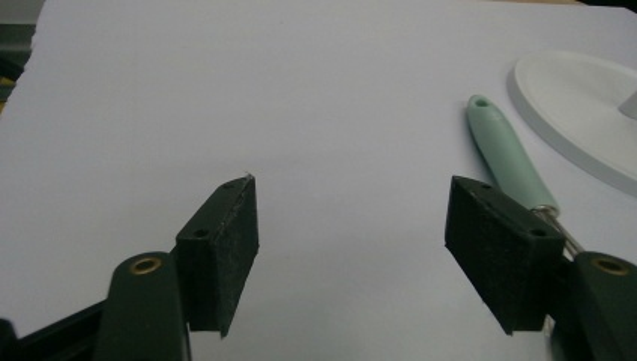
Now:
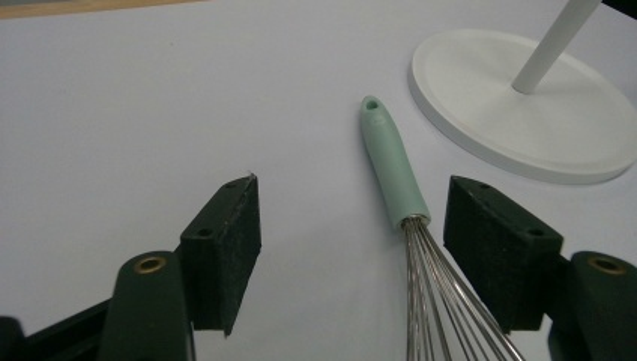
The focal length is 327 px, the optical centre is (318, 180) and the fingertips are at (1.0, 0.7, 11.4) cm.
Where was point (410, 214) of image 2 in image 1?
[538, 205]
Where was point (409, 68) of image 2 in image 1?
[510, 79]
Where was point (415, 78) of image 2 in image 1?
[519, 88]
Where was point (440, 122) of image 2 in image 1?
[547, 131]
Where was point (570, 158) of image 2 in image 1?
out of view
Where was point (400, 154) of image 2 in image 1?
[518, 149]
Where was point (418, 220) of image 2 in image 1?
[544, 211]
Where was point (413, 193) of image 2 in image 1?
[538, 186]
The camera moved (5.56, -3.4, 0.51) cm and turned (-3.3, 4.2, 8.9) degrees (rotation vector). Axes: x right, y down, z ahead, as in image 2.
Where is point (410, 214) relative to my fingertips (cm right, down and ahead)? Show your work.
Match in image 1: (538, 205)
Lens distortion: small
Corrected for the turn = (538, 205) rotated by (3.3, -4.2, -8.9) degrees = (505, 155)
Shift in x = 505 - 410 = 95 px
Pixels from centre = 505 - 318 = 187 px
Depth = (focal length · move right - pixels from centre · move ahead) / shift = (327 · 5.56 - 187 · 0.51) / 95 = (1818.12 - 95.37) / 95 = 1722.75 / 95 = 18.1 cm
Right of the camera = (x - centre x) · depth / focal length = (410 - 318) · 18.1 / 327 = 5.1 cm
Down from the camera = (y - centre y) · depth / focal length = (214 - 180) · 18.1 / 327 = 1.9 cm
Offset = (right, down, depth) - fingertips = (5.1, 1.9, 18.1) - (1.0, 0.7, 11.4) = (4.1, 1.2, 6.7) cm
Between the fingers? no
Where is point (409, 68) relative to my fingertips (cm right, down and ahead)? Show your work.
Match in image 1: (510, 79)
Lens distortion: small
Corrected for the turn = (510, 79) rotated by (3.3, -4.2, -8.9) degrees = (464, 36)
Shift in x = 464 - 409 = 55 px
Pixels from centre = 464 - 318 = 146 px
Depth = (focal length · move right - pixels from centre · move ahead) / shift = (327 · 5.56 - 146 · 0.51) / 55 = (1818.12 - 74.46) / 55 = 1743.66 / 55 = 31.7 cm
Right of the camera = (x - centre x) · depth / focal length = (409 - 318) · 31.7 / 327 = 8.8 cm
Down from the camera = (y - centre y) · depth / focal length = (68 - 180) · 31.7 / 327 = -10.9 cm
Offset = (right, down, depth) - fingertips = (8.8, -10.9, 31.7) - (1.0, 0.7, 11.4) = (7.8, -11.6, 20.3) cm
Between the fingers? no
